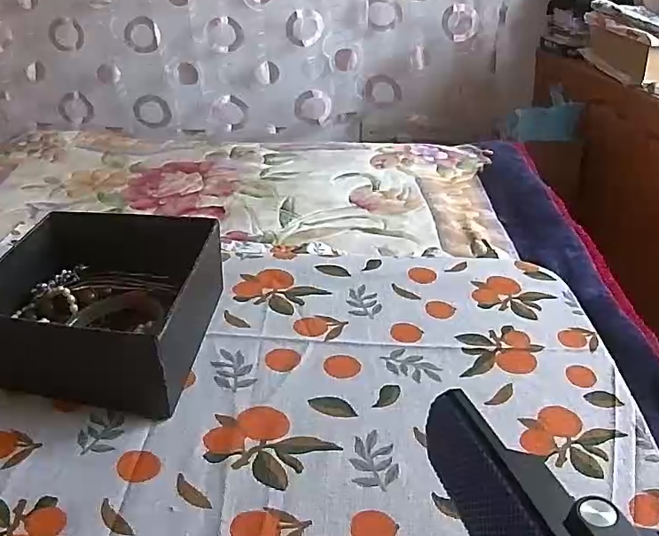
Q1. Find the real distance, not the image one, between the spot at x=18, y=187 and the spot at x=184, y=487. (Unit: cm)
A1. approx. 111.7 cm

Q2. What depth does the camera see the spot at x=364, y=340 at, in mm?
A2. approx. 340 mm

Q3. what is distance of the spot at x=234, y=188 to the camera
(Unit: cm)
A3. approx. 119.6 cm

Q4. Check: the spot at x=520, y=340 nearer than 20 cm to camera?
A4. no

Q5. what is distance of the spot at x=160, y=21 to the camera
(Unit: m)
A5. approx. 1.897 m

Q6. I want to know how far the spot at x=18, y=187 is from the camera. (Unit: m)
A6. approx. 1.100 m

